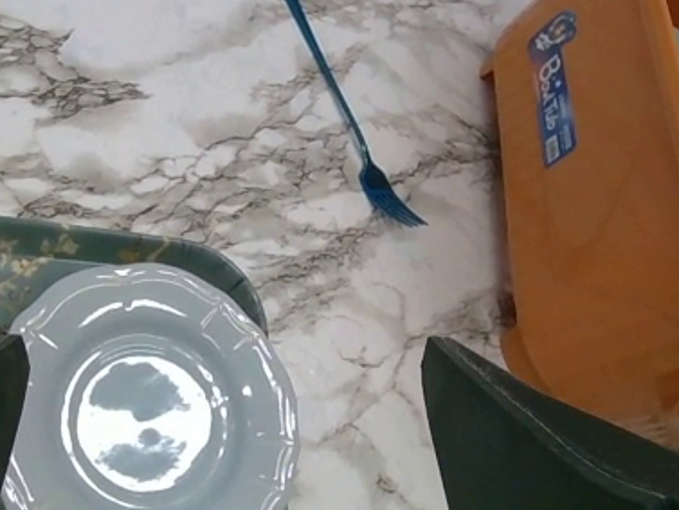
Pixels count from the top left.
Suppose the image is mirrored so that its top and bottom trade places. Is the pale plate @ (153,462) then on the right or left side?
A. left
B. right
A
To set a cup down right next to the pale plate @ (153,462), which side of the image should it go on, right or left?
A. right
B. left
B
